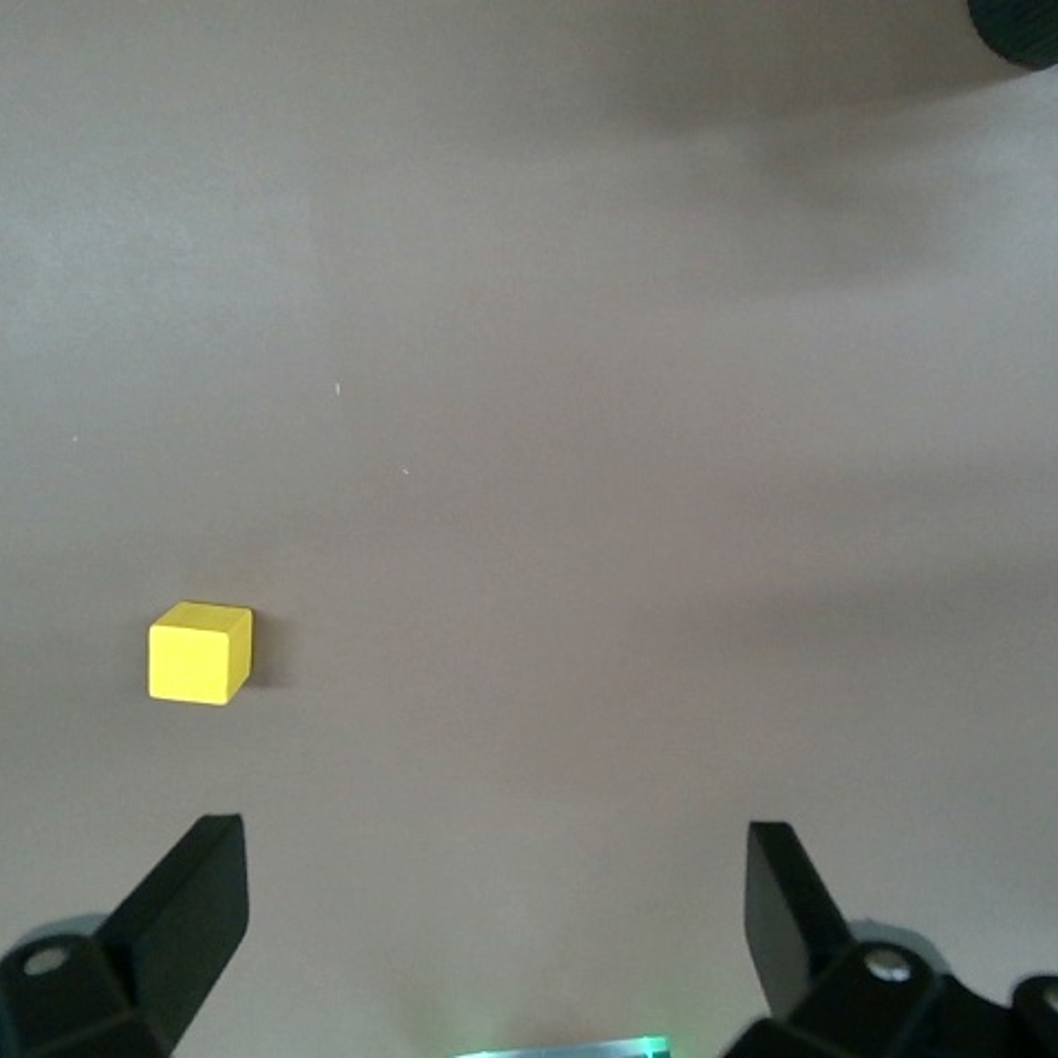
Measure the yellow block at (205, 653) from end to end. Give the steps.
Physical span: about 6.1 cm
Opposite edges: (151, 650), (250, 656)
Span in the image = sqrt((250 - 151)^2 + (656 - 650)^2) = 99 px
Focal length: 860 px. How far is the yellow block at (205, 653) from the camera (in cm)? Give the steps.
Depth = focal length * physical span / span in the image = 860 * 6.1 / 99 = 53.0 cm
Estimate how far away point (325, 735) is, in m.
0.601
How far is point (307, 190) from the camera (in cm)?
51.3
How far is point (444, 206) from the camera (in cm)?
51.8
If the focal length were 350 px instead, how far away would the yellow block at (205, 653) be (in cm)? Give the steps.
Depth = focal length * physical span / span in the image = 350 * 6.1 / 99 = 21.6 cm
